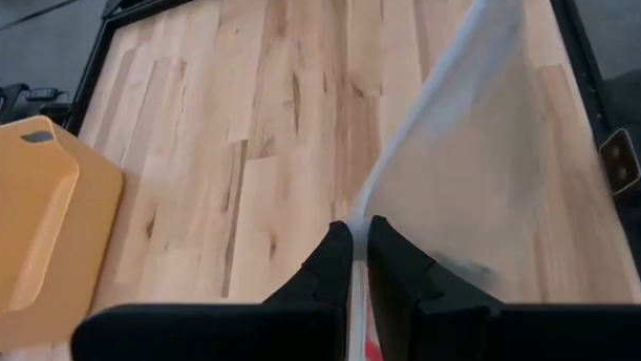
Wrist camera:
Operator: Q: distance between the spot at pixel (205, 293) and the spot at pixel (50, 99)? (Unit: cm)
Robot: 281.3 centimeters
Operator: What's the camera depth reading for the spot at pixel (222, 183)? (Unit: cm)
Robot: 43.5 centimeters
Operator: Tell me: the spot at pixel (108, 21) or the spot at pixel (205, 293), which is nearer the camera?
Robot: the spot at pixel (205, 293)
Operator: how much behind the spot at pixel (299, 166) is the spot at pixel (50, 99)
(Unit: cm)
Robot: 202.1 centimeters
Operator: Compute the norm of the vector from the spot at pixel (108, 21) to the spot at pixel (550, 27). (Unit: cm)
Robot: 76.6 centimeters
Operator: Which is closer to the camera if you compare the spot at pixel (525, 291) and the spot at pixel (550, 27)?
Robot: the spot at pixel (525, 291)
